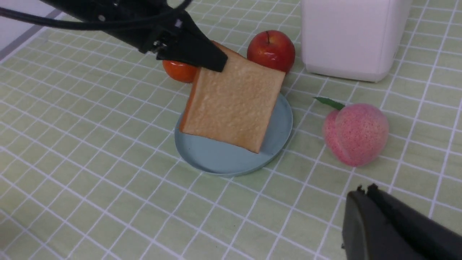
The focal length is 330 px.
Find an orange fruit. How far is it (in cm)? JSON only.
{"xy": [180, 70], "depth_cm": 58.0}
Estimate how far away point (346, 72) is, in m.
0.497
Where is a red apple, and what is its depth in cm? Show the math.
Position in the image: (271, 48)
Opposite edges: (250, 42), (295, 55)
Size in pixels = sqrt((295 - 250)^2 + (55 - 42)^2) = 47 px
Physical size: about 7.6 cm
Distance from the camera = focal length * physical size / size in pixels = 330 * 7.6 / 47 = 53.4 cm
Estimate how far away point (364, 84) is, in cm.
51.9
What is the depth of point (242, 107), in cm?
42.0
